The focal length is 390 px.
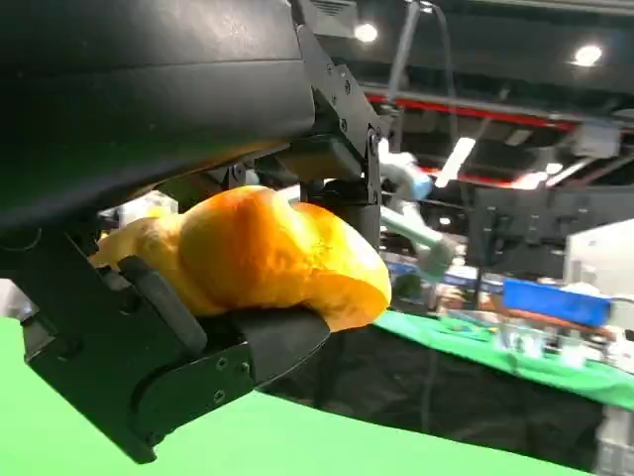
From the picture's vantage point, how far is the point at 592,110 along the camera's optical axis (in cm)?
357.0

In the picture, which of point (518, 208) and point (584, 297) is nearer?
point (584, 297)

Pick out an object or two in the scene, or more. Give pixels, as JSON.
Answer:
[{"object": "bread", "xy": [268, 254]}]

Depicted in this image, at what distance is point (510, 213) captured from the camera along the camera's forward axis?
2112 millimetres

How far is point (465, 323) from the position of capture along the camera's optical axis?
117.9 centimetres

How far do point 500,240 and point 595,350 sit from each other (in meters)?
1.248

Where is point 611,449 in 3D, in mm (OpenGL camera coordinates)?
(582, -425, -777)

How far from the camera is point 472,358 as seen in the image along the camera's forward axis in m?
0.836

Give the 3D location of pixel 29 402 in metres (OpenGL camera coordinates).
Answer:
(-0.257, -0.143, -0.338)

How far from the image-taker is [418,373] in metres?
0.851

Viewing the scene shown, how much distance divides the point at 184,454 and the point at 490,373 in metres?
0.709

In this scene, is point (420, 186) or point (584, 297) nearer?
point (584, 297)

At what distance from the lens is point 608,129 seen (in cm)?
367.7

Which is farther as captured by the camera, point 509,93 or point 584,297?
point 509,93

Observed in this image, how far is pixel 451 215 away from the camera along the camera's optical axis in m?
5.047

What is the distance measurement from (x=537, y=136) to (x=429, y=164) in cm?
126.2

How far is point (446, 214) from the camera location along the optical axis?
505.9cm

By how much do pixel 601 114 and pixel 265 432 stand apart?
4339 millimetres
